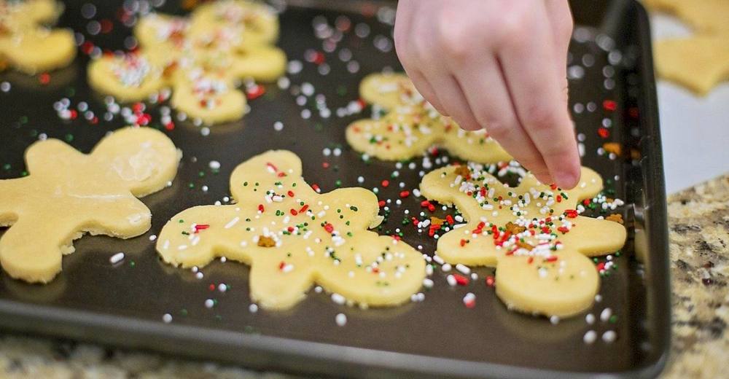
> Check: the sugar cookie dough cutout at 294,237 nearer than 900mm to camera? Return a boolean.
true
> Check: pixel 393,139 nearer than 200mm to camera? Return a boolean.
false
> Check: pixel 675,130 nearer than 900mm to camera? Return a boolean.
true
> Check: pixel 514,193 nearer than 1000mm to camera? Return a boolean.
true
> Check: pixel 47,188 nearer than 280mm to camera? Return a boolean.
false
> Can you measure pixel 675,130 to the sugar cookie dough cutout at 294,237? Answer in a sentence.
A straight line from pixel 675,130 to the sugar cookie dough cutout at 294,237 would be 7.0in long.
